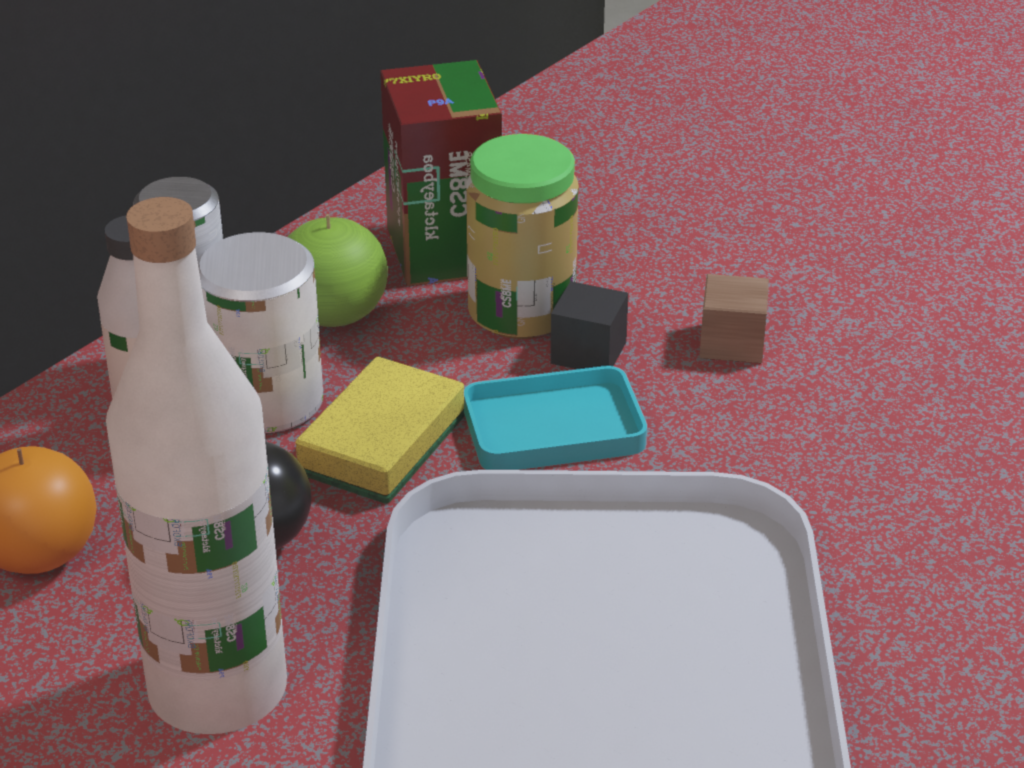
For the log: distance between the box located at (433, 162) and the jar located at (520, 233), in m?

Approximately 0.09 m.

For this image, determine the depth of the sponge located at (381, 429). Answer in m.

The sponge located at (381, 429) sits about 1.23 m away.

Give me the range from the camera to the surface at (833, 669). Answer in m.

Roughly 1.07 m from the viewpoint.

Depth reading at the jar located at (520, 233), in m?

1.30 m.

